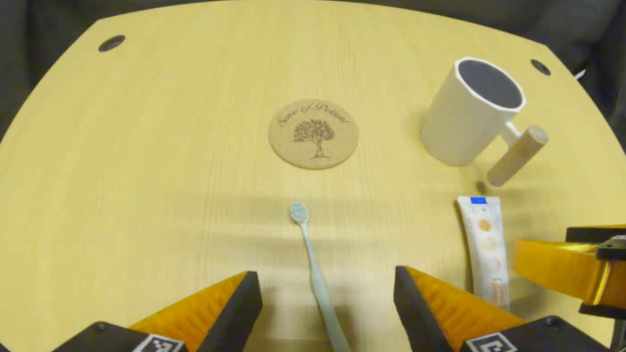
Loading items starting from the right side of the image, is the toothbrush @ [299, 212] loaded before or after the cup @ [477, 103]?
after
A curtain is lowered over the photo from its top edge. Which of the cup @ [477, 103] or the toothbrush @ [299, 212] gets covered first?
the cup
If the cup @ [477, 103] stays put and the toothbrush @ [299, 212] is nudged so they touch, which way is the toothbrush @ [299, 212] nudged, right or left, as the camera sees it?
right
